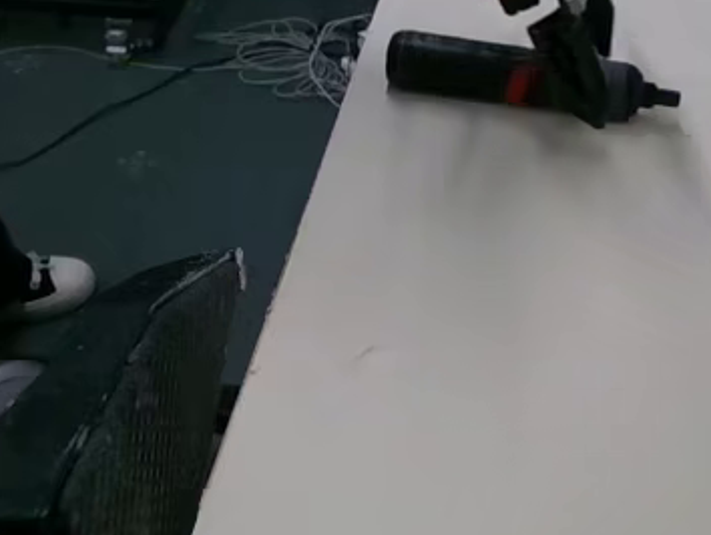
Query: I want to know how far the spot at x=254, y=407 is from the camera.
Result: The depth is 30 cm.
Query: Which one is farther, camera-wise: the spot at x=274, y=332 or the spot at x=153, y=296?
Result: The spot at x=274, y=332 is further.
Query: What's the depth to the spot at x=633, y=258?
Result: I'd say 36 cm.
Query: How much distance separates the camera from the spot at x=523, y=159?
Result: It's 41 cm away.
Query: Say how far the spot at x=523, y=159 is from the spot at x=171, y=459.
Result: 35 cm or so.
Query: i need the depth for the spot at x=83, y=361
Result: I'd say 7 cm.
